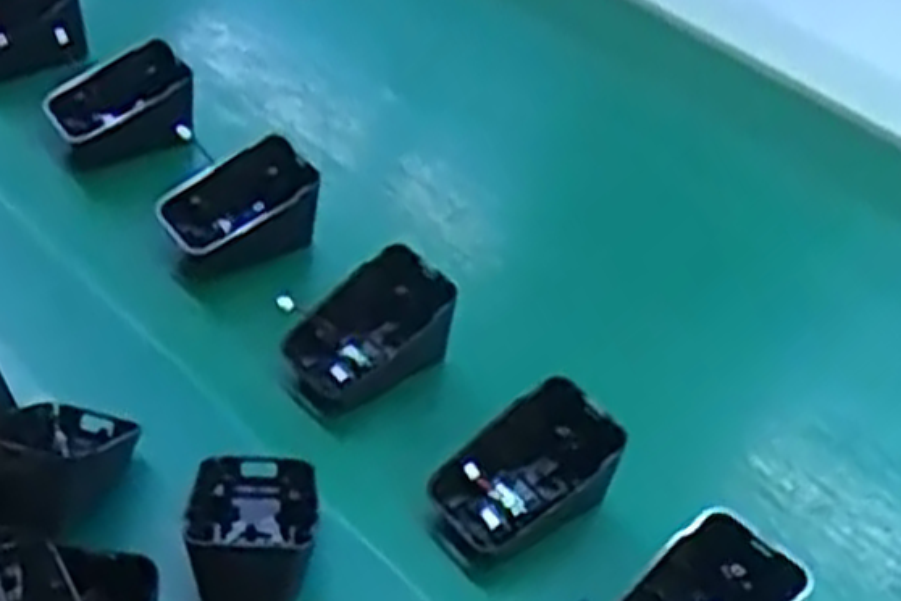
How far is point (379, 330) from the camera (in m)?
0.485
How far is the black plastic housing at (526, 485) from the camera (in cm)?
45.8
